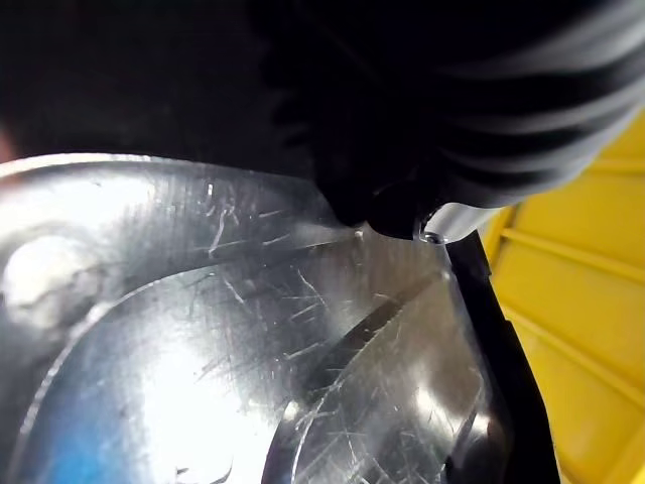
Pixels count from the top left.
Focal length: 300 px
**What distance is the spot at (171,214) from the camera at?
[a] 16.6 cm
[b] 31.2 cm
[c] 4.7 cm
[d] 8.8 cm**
[d]

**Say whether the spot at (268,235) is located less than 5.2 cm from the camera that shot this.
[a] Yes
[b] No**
[b]

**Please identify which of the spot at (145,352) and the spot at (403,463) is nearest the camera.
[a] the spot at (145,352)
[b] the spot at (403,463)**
[a]

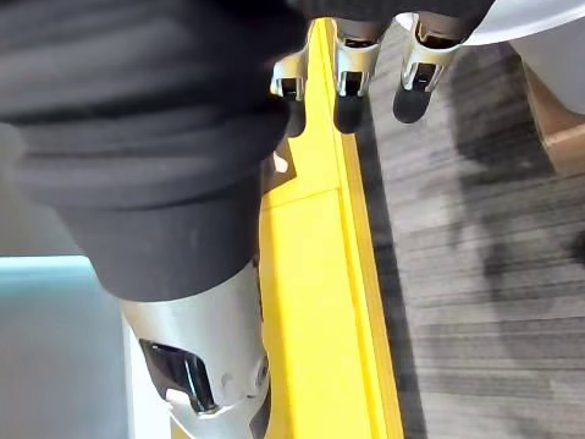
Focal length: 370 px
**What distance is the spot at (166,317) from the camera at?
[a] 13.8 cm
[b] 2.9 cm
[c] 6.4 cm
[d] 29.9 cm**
[c]

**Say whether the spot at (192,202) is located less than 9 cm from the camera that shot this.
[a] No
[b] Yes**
[b]

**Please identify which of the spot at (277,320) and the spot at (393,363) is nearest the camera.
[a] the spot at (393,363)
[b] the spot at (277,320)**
[b]

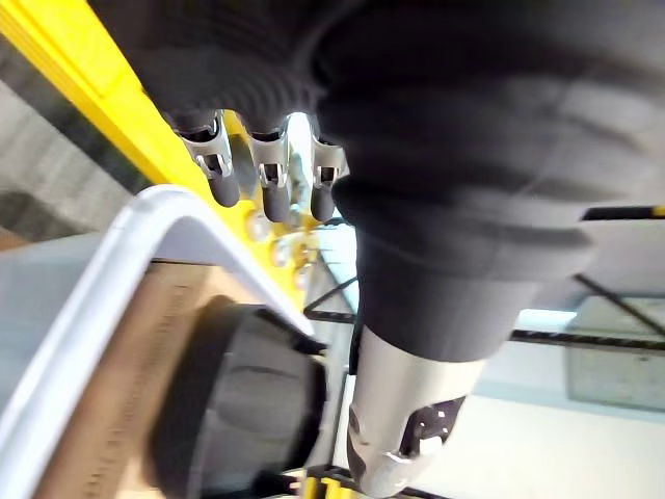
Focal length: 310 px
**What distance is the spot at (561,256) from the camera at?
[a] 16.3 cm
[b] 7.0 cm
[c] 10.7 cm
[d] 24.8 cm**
[b]

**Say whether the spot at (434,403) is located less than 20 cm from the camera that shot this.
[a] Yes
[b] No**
[a]

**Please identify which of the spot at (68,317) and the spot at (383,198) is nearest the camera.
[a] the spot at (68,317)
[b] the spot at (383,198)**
[b]

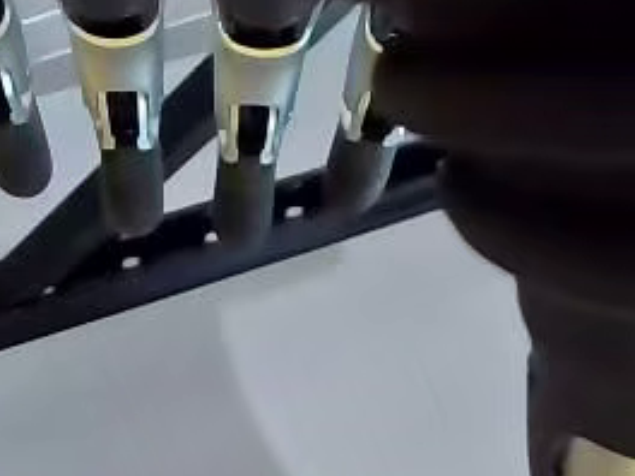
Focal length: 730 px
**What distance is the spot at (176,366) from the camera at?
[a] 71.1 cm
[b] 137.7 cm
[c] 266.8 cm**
[a]

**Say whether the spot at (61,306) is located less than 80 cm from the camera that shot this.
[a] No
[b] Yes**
[b]

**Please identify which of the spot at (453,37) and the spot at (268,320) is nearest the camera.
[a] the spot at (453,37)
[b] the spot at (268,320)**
[a]

